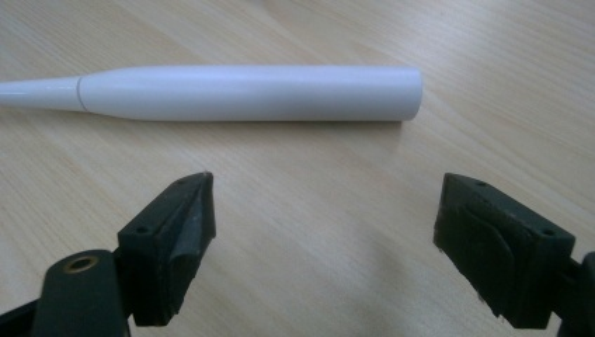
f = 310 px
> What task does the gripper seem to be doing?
The gripper seems to be getting ready to pick up the white object.
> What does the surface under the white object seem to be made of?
Light wood or wood-look laminate
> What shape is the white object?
A long cylinder tapering at one end
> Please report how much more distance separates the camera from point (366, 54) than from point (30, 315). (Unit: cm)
about 12.2 cm
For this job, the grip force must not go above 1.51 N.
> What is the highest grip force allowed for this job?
The highest grip force allowed is 1.51 N.
